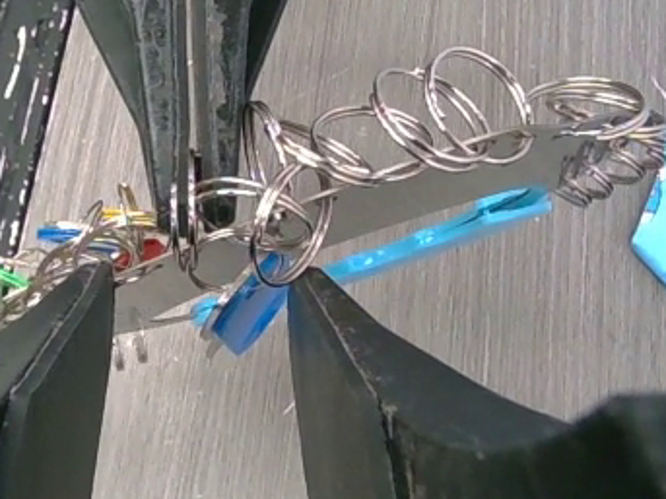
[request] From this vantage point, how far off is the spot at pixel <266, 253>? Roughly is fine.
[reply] 15 cm
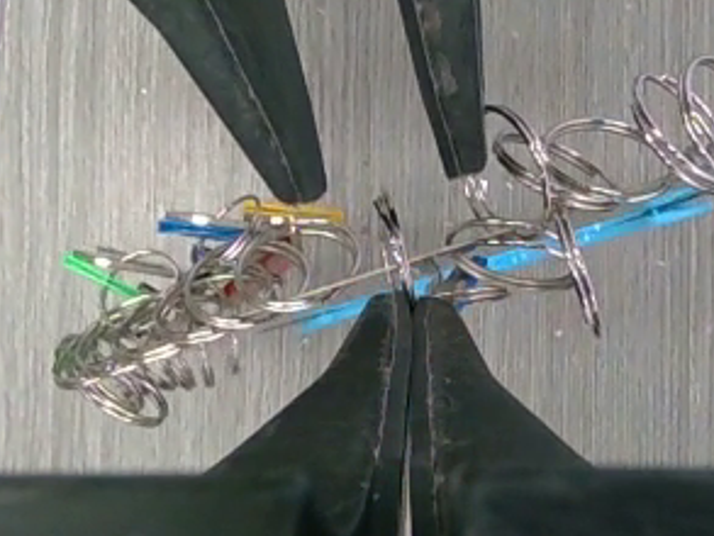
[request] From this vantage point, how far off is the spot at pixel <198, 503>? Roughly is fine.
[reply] 4 cm
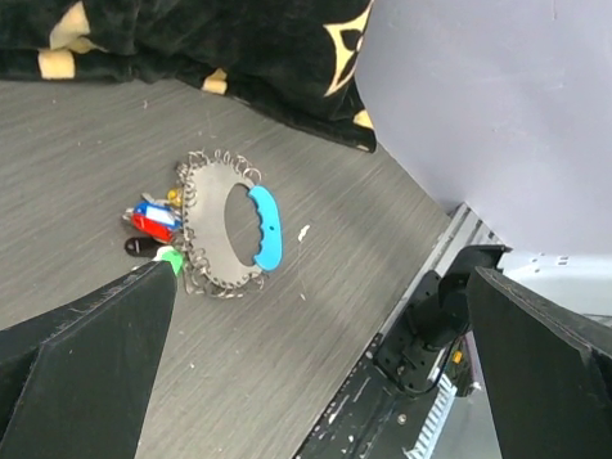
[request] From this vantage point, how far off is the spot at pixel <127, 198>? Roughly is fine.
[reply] 53 cm
